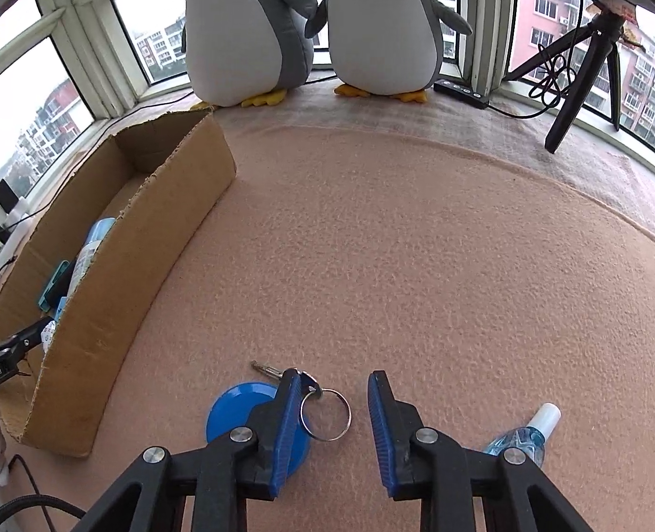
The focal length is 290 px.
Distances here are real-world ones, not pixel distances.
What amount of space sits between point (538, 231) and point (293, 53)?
31.5 cm

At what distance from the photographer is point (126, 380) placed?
0.482 feet

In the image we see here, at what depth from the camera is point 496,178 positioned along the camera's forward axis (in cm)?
19.8

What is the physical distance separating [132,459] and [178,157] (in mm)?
189

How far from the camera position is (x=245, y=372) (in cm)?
14.2

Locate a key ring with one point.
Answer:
(326, 416)

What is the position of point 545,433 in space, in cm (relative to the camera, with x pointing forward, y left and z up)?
(9.0, -10.2, -7.3)

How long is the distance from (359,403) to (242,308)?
3.33 inches

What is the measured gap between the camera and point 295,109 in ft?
0.984

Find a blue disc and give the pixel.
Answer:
(242, 416)

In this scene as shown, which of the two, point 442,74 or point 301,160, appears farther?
point 442,74

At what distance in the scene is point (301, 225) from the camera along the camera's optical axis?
0.631ft

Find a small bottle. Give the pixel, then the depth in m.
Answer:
[529, 435], 0.092 m

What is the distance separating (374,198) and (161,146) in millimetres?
207

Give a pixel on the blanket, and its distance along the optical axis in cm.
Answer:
[427,259], 16.5 cm

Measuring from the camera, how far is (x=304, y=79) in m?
0.313

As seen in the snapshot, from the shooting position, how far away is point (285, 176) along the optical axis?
22.5 centimetres

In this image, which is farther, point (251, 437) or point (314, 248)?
point (314, 248)

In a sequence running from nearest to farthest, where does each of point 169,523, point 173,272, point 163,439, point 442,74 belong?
point 169,523 < point 163,439 < point 173,272 < point 442,74

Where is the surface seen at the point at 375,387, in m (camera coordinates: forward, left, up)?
(0.099, -0.018, -0.044)

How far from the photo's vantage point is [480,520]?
83 mm
